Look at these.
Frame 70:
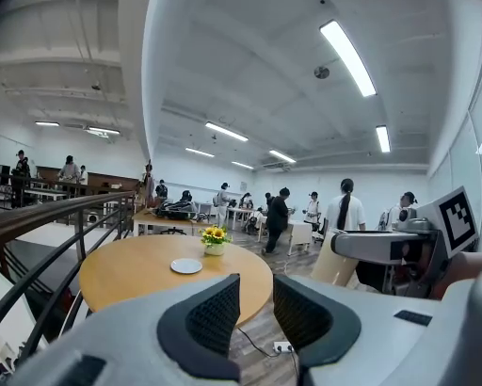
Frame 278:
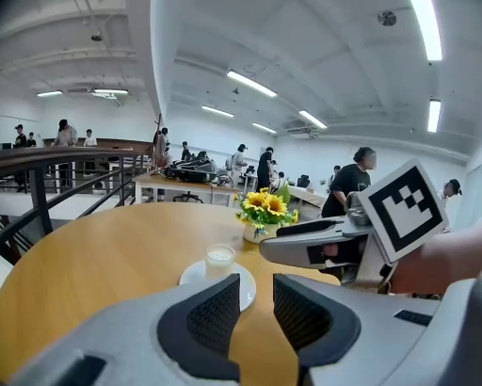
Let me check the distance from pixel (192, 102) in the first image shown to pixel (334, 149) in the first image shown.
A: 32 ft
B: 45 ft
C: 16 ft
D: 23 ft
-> C
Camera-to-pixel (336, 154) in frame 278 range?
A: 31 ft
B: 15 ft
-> B
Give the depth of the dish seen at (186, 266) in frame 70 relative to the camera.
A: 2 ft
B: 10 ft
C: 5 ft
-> A
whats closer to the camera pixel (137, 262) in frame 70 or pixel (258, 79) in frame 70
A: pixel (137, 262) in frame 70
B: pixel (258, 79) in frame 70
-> A
